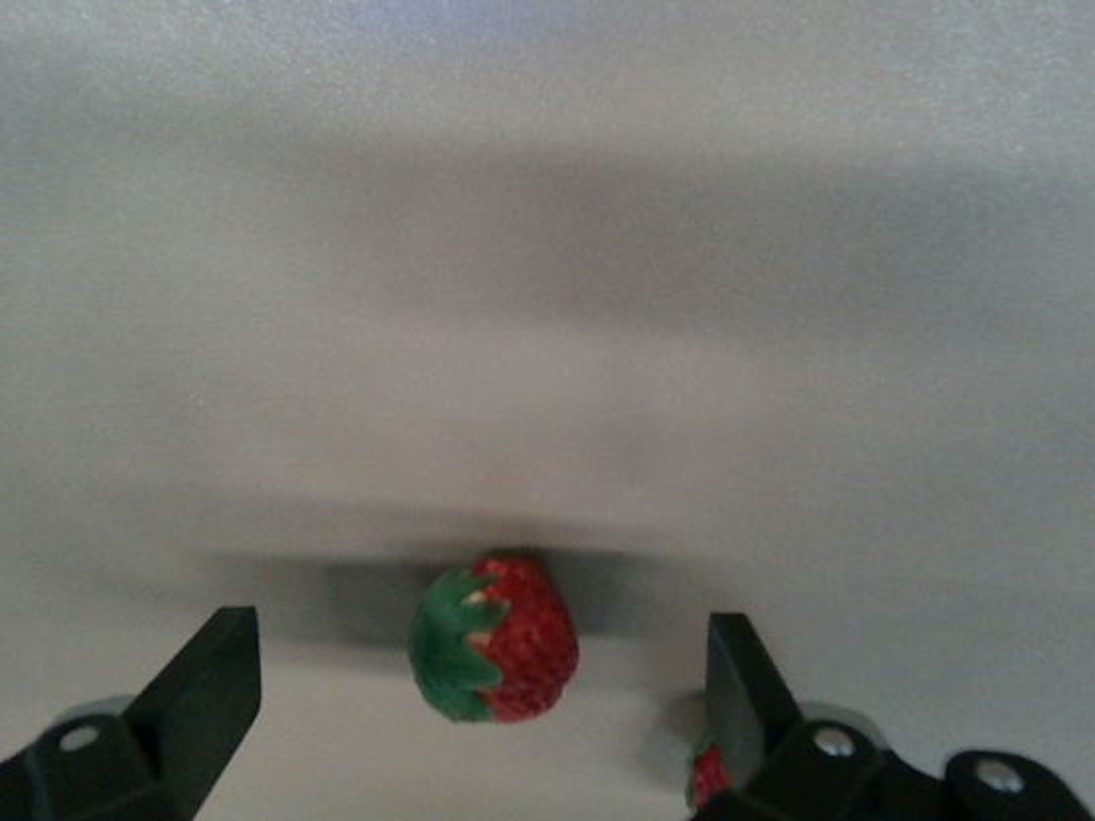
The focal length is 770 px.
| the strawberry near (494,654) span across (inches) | 1.2 |
